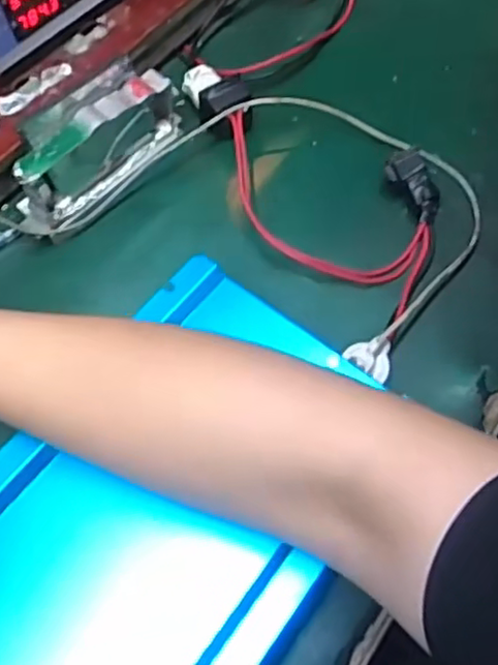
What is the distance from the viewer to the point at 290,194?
54.7cm

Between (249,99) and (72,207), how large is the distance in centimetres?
16.7

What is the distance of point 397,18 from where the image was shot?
25.48 inches

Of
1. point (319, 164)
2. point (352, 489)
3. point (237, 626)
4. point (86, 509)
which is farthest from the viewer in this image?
point (319, 164)

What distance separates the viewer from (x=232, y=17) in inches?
24.93

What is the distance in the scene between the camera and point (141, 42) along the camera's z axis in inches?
21.70

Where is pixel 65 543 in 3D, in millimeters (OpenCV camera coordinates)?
(-97, 109, 383)

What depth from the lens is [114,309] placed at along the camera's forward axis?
49.9cm

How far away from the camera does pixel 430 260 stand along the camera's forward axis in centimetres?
49.0

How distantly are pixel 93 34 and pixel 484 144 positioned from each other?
34.2 cm

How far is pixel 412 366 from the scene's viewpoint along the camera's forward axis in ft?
1.503

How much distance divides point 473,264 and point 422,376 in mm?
100

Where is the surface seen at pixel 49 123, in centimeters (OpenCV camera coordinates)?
(-14.4, -15.1, 47.4)

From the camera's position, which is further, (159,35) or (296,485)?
(159,35)

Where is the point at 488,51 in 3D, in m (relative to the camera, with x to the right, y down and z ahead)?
(0.224, -0.263, 0.600)

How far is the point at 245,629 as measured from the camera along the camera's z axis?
34.5 centimetres

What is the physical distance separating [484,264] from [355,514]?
0.274 m

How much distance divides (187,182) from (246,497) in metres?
0.308

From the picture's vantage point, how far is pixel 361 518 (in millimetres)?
282

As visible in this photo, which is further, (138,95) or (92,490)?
(138,95)

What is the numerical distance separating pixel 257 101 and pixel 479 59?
0.222 metres

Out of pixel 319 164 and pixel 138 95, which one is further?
pixel 319 164

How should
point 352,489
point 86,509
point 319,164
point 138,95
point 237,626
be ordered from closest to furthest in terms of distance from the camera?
point 352,489
point 237,626
point 86,509
point 138,95
point 319,164
